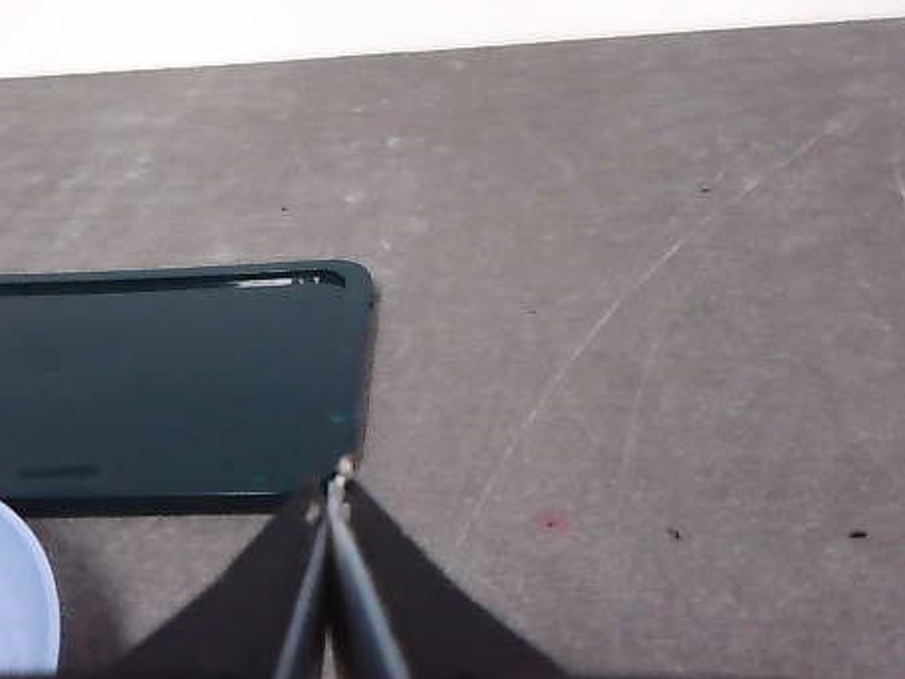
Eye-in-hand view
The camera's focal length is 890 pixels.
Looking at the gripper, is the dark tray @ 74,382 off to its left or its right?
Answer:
For the dark tray @ 74,382, it's left.
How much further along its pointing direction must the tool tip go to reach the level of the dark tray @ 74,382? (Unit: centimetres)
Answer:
About 22.9 centimetres, forward only.
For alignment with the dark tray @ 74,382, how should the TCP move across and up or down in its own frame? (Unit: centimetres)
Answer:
Shift 10.5 centimetres to the left and 8.1 centimetres down.
